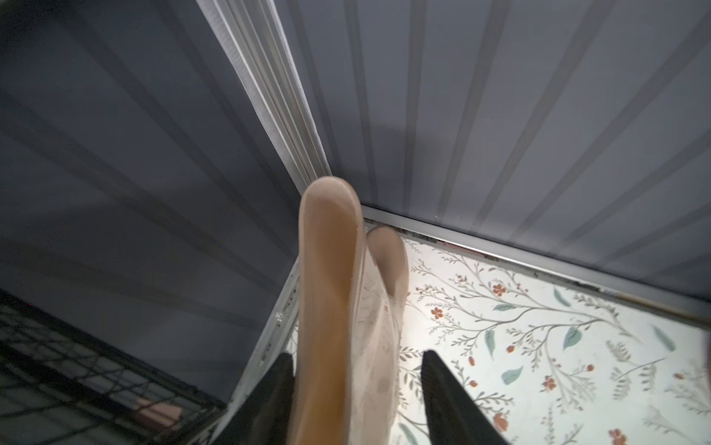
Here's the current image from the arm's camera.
I'd like the distance from the camera to point (x=103, y=334). Use metres. -> approximately 0.194 meters
Give the depth of point (x=644, y=258) relative to the camera. Use metres. -> approximately 0.310 meters
What's the 3D distance point (x=220, y=287) to point (x=103, y=334), in metres? -> approximately 0.112 meters
ok so point (x=595, y=378) and point (x=392, y=82), which one is further away from the camera in this shot -> point (x=595, y=378)
Compute the depth of point (x=406, y=106) in camera coordinates. Use metres. -> approximately 0.264 meters
Please give distance of point (x=595, y=378) from point (x=406, y=106). Use metres. -> approximately 0.367 meters
